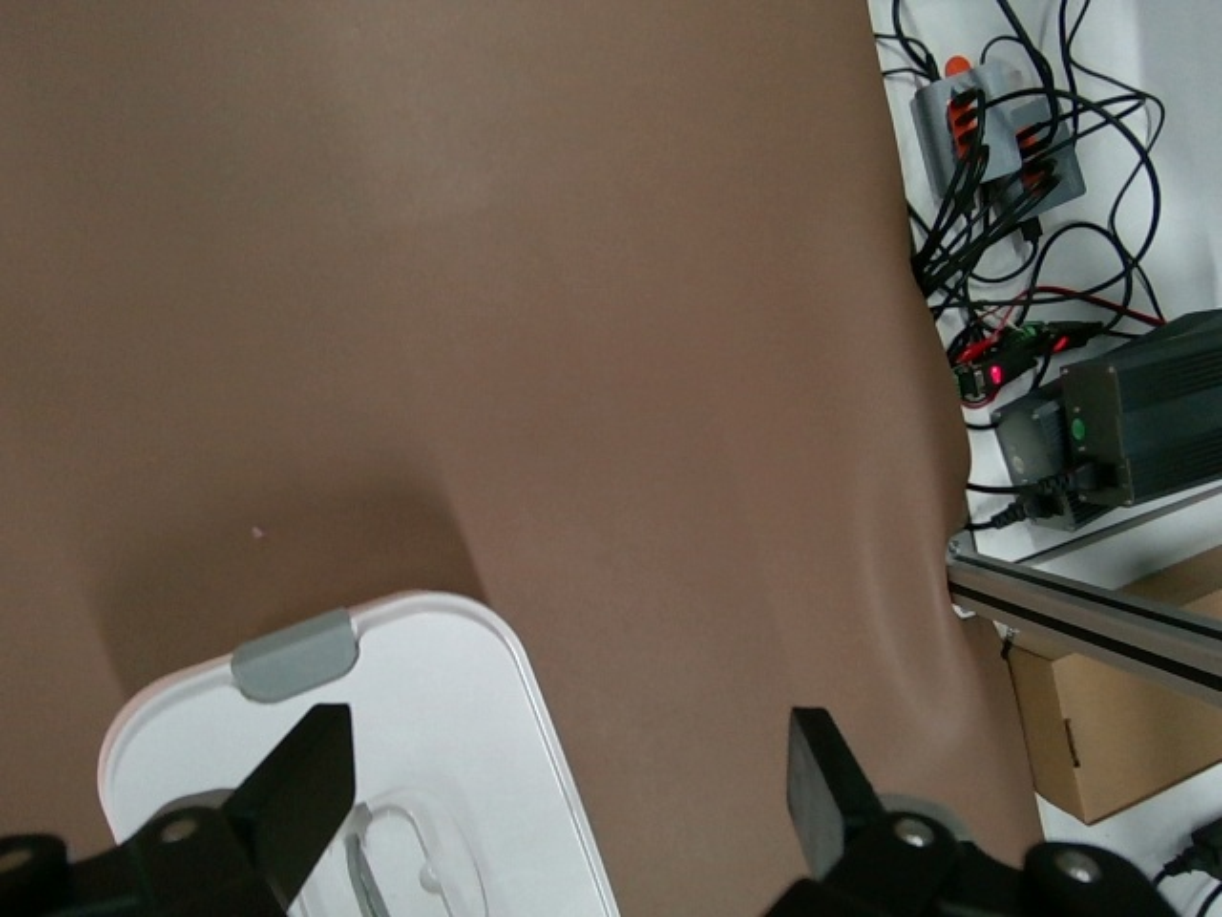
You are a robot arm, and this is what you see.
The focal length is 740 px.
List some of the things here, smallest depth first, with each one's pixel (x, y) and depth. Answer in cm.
- white plastic box: [468, 805], 43.5 cm
- gray electrical connector box: [930, 104], 63.7 cm
- gray electrical connector box: [1066, 169], 64.4 cm
- cardboard box: [1102, 740], 66.9 cm

